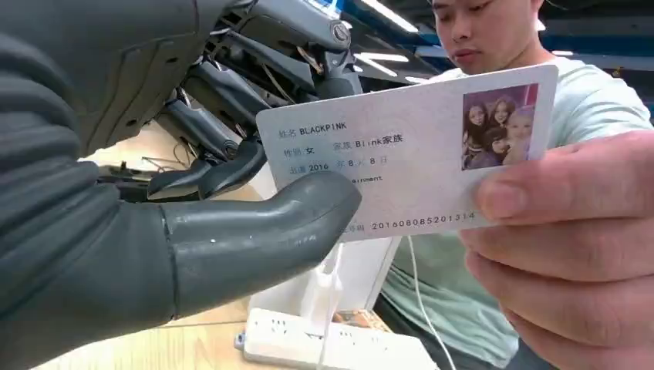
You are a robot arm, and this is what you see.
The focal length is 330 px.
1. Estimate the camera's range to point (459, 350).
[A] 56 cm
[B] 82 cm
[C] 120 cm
[A]
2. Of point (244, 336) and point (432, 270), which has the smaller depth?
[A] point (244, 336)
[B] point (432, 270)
[A]
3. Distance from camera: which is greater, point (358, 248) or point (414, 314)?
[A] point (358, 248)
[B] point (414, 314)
[B]
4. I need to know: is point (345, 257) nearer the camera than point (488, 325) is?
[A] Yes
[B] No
[A]
